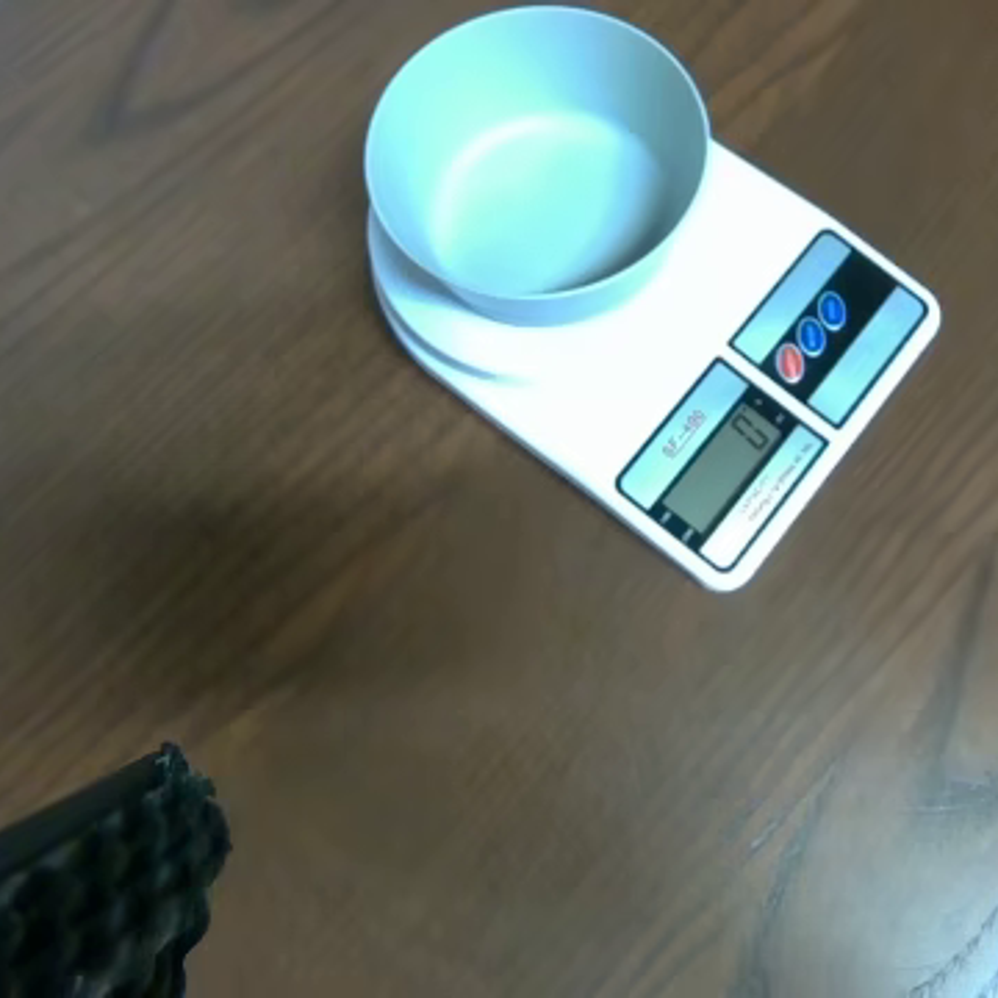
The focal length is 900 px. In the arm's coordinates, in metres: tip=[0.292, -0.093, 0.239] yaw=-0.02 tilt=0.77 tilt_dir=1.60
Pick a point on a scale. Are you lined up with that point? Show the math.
Scale: pixel (694, 400)
Where the gripper would land if lowered vertically: (654, 798)
Offset right in the picture ≈ 0.014 m
Offset up in the picture ≈ 0.146 m
Picture right, in the arm's axes = (cos(yaw), sin(yaw)) = (cos(-0.02), sin(-0.02)) = (1.000, -0.020)
Picture up, in the arm's axes = (-sin(yaw), cos(yaw)) = (0.020, 1.000)
Move = offset right · picture right + offset up · picture up = 0.014 · (1.000, -0.020) + 0.146 · (0.020, 1.000) = (0.017, 0.146) m
Goal = tip + move = (0.292, -0.093) + (0.017, 0.146) = (0.309, 0.053) m
Distance to move = √(0.017² + 0.146²) = 0.147 m
Lined up (within 0.02 m)? 0.147 ≥ 0.02, so no
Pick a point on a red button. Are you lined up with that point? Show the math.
Red button: pixel (791, 364)
Where the gripper would land if lowered vertically: (654, 798)
Offset right in the picture ≈ 0.053 m
Offset up in the picture ≈ 0.163 m
Picture right, in the arm's axes = (cos(yaw), sin(yaw)) = (cos(-0.02), sin(-0.02)) = (1.000, -0.020)
Picture up, in the arm's axes = (-sin(yaw), cos(yaw)) = (0.020, 1.000)
Move = offset right · picture right + offset up · picture up = 0.053 · (1.000, -0.020) + 0.163 · (0.020, 1.000) = (0.056, 0.162) m
Goal = tip + move = (0.292, -0.093) + (0.056, 0.162) = (0.348, 0.069) m
Distance to move = √(0.056² + 0.162²) = 0.171 m
Lined up (within 0.02 m)? 0.171 ≥ 0.02, so no
